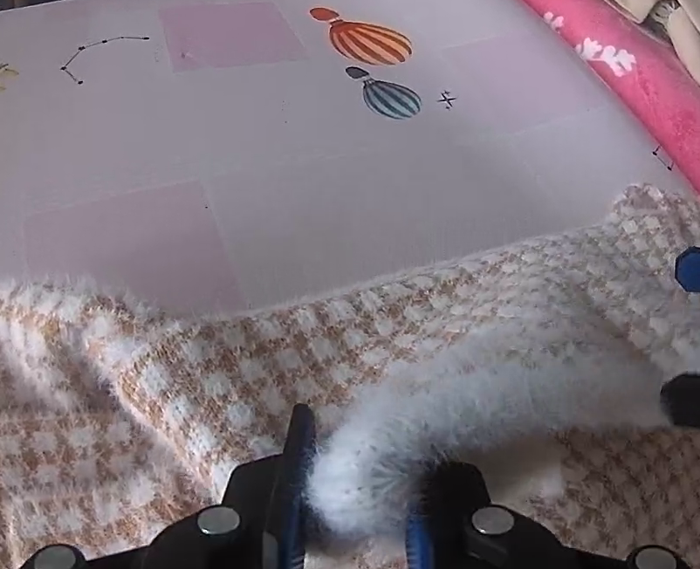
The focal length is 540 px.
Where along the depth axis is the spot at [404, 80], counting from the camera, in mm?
~355 millimeters
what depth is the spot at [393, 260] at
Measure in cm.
~25.8 centimeters
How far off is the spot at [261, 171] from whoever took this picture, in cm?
~27.7 centimeters
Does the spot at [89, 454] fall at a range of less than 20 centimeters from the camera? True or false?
True
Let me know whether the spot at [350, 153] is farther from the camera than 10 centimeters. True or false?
True
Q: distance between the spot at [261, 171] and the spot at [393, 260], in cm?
~8.6 centimeters
